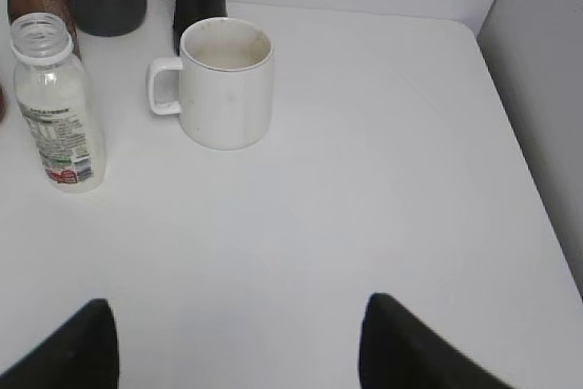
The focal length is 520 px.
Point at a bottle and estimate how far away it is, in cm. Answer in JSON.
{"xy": [52, 88], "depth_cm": 36.1}
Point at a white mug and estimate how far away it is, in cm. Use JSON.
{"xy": [226, 112], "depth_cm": 44.9}
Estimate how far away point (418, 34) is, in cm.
61.7
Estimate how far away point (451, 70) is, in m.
0.578
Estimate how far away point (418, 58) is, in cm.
58.8
